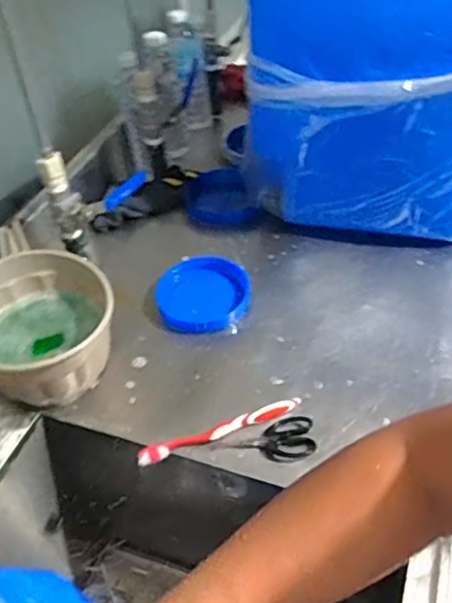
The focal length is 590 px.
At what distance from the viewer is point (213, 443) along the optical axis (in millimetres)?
629

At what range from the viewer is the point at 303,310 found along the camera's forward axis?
30.25 inches

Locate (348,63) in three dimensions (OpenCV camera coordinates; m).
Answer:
(0.142, -0.276, 0.677)

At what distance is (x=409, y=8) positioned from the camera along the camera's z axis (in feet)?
2.037

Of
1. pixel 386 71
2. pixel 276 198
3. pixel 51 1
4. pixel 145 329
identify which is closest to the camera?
pixel 386 71

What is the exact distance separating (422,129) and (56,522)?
663mm

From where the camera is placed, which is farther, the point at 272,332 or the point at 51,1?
the point at 51,1

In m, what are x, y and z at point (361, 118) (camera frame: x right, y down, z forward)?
(0.161, -0.217, 0.695)

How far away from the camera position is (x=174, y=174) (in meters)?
0.919

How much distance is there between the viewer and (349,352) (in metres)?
0.710

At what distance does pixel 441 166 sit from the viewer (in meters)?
0.735

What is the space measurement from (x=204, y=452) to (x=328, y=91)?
1.424 feet

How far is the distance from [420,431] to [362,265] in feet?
1.605

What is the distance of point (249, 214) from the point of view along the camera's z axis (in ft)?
2.899

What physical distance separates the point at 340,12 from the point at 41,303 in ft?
1.569

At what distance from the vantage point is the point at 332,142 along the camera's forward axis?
0.732 m

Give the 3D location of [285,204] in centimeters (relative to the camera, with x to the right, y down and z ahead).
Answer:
(8.5, -13.8, 83.2)

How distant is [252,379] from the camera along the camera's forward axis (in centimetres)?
69.7

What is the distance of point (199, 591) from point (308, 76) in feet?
1.892

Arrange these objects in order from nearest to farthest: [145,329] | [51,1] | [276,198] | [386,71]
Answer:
1. [386,71]
2. [145,329]
3. [276,198]
4. [51,1]

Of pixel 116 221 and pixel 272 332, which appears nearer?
pixel 272 332

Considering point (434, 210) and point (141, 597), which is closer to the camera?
point (434, 210)

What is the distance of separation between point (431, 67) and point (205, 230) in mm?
388
